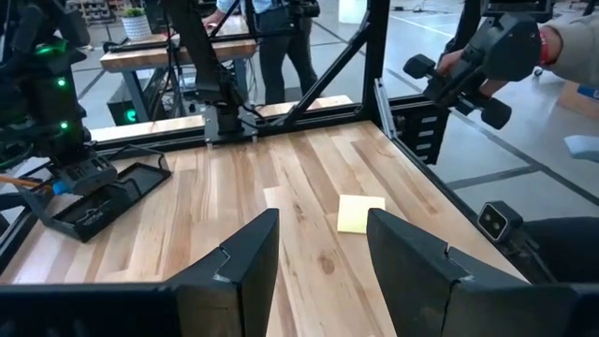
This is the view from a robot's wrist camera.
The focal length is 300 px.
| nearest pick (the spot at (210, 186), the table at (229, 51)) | spot at (210, 186) |
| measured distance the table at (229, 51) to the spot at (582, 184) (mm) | 2304 |
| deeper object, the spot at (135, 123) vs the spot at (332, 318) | spot at (135, 123) |
